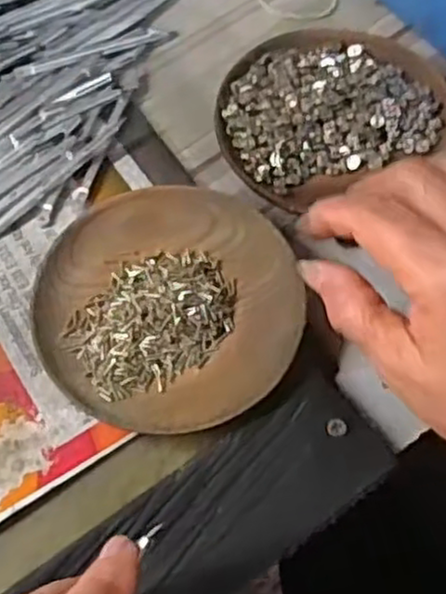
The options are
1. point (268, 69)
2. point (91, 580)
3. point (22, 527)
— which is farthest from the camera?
point (268, 69)

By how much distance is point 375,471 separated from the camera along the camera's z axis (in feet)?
0.96

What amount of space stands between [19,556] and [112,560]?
67mm

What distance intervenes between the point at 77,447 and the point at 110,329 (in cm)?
5.1

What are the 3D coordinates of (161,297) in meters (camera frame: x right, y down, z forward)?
(-0.027, 0.000, 0.310)

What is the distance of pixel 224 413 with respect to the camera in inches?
11.55

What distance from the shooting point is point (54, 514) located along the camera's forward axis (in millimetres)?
289

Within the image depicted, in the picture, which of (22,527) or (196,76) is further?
(196,76)

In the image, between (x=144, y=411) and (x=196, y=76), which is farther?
(x=196, y=76)

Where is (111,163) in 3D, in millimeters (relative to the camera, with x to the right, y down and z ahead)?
(-57, -68, 363)

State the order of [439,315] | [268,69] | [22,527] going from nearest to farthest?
[439,315], [22,527], [268,69]

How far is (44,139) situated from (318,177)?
0.453 ft

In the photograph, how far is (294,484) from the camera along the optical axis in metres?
0.29

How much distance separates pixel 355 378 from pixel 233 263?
74mm

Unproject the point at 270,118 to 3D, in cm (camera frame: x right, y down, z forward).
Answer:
(2.3, -8.8, 35.3)

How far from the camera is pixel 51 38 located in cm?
38.6

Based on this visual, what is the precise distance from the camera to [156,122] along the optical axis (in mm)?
378

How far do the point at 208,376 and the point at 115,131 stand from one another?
14.5cm

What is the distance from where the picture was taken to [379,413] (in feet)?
1.02

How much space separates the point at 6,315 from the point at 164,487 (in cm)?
11.0

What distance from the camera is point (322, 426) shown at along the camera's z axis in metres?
0.30

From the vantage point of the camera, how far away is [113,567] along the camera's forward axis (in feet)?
0.75

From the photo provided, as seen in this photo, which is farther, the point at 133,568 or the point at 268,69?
the point at 268,69
